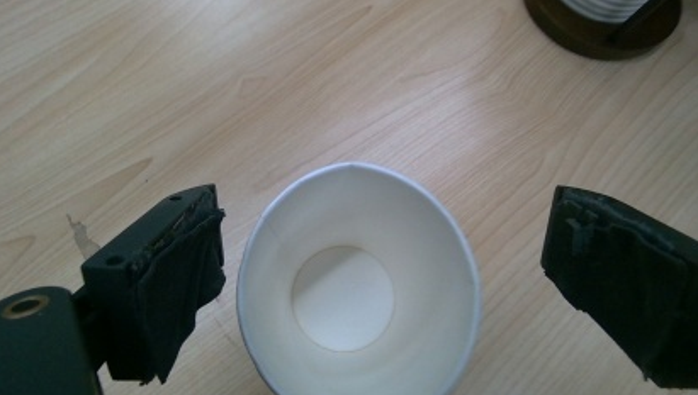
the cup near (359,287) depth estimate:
0.19 metres.
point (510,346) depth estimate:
0.19 metres.
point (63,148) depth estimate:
0.21 metres.
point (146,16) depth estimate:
0.24 metres.
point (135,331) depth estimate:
0.06 metres.
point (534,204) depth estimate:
0.22 metres.
